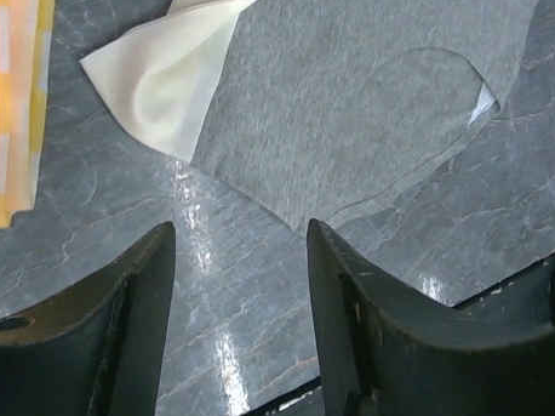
Prompt: Suppose the white strip at (x=156, y=77) moved straight down the image without any sideways drift. Would it end up in the left half of the frame?
Response: yes

Prompt: After mirroring the image top-to-bottom, on which side of the gripper, left or right, would the white strip at (x=156, y=77) sit?
Response: left

